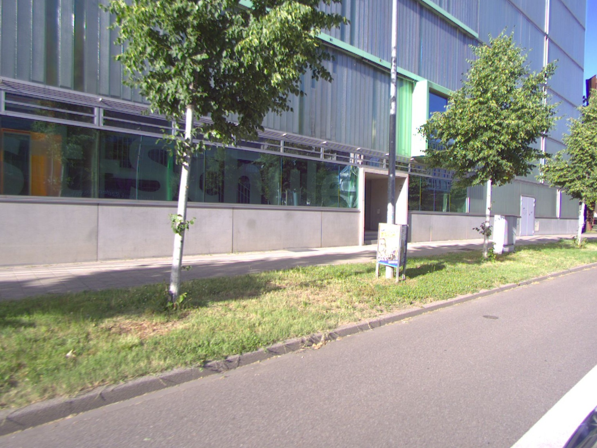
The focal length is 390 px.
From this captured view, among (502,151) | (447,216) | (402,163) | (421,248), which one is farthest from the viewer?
(447,216)

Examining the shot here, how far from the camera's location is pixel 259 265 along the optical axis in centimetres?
936

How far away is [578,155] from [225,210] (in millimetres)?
16954

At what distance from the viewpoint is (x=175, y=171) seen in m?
11.0

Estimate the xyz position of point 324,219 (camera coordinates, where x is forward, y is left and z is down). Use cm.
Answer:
(1423, -97, -16)

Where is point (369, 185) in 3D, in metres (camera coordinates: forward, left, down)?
(19.08, -3.51, -1.85)

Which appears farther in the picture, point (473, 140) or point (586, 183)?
point (586, 183)

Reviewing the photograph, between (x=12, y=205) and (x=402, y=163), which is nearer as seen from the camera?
(x=12, y=205)

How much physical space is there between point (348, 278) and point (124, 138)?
9.79m

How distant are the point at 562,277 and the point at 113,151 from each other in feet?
45.6

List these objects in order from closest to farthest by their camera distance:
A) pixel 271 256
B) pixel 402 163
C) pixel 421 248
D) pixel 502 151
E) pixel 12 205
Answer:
1. pixel 12 205
2. pixel 271 256
3. pixel 502 151
4. pixel 421 248
5. pixel 402 163

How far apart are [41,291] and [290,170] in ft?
42.1

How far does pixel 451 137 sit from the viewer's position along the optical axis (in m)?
12.2

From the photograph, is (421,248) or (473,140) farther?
(421,248)

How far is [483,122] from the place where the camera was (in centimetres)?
1083

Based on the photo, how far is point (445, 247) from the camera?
597 inches

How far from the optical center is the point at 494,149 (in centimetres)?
1098

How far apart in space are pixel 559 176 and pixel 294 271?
54.9 ft

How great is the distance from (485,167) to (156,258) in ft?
32.6

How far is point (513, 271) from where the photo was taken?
9.82 m

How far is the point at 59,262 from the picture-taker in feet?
28.5

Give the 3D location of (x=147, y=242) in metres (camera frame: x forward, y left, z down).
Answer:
(10.03, 3.94, 0.46)

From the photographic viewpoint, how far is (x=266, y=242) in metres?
12.6
